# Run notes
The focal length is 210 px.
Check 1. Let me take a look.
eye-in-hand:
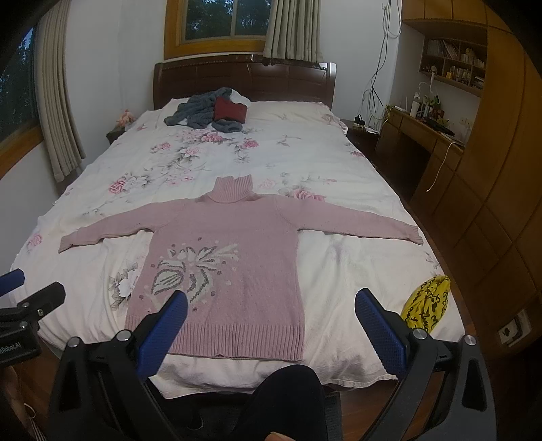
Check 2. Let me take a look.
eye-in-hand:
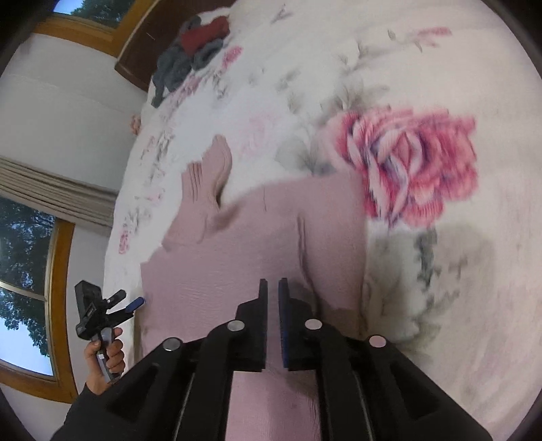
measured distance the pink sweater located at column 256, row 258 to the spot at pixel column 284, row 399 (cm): 12.1
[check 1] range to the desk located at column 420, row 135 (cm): 140.2
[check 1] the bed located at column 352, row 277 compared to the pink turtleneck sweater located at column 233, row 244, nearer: bed
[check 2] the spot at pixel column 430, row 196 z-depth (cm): 9.0
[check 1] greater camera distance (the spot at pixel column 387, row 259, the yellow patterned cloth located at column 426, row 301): spot at pixel column 387, row 259
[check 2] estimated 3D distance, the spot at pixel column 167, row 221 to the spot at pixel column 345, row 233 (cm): 38.4
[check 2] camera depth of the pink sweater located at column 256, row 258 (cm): 17.0
